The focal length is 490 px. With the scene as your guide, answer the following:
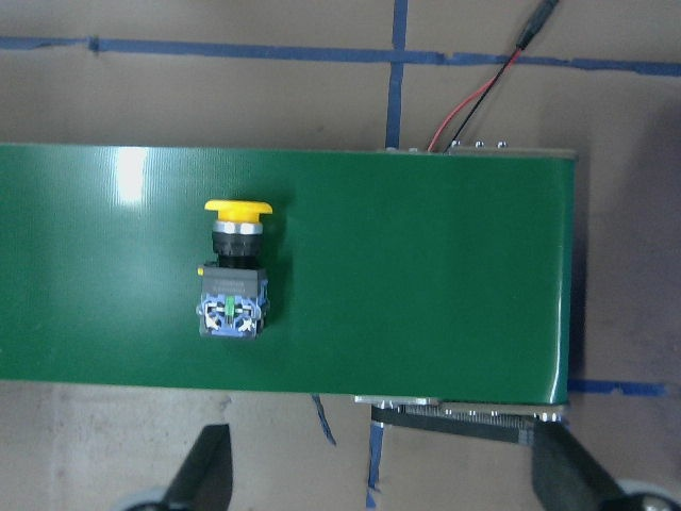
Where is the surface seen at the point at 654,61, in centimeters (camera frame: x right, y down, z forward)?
(23.4, -14.6, 36.8)

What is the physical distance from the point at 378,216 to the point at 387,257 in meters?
0.03

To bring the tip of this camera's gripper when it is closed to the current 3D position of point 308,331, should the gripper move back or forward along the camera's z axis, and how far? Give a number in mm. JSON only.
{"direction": "forward", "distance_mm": 150}

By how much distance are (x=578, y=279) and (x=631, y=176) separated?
0.285ft

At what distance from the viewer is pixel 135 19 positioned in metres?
0.38

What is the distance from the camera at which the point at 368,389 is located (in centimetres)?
30.7

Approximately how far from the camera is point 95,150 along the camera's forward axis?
0.31 metres

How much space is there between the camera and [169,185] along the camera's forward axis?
0.31 meters

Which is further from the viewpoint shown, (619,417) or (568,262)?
(619,417)

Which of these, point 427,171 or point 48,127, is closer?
point 427,171

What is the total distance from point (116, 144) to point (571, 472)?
0.38 m

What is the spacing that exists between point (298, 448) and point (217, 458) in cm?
26.7

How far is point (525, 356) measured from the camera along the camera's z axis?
30.5cm

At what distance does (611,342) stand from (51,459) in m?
0.44

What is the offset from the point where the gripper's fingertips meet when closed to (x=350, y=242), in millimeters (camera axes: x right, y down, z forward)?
(-7, -66, 149)

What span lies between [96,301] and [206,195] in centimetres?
9.8

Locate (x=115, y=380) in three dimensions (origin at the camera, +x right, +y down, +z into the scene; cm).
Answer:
(-14.3, 7.9, 31.2)

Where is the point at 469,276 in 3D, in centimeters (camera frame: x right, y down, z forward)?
(7.9, 1.3, 30.7)

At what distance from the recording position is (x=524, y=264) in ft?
1.00

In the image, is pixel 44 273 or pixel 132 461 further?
pixel 132 461

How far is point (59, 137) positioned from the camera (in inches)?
15.12

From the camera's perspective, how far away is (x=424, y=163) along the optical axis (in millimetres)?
306

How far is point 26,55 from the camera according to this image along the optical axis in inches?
15.13

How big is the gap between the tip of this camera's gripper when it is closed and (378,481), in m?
0.25

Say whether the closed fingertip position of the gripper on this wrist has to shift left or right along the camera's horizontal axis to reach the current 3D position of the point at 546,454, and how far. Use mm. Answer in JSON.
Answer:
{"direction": "right", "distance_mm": 44}
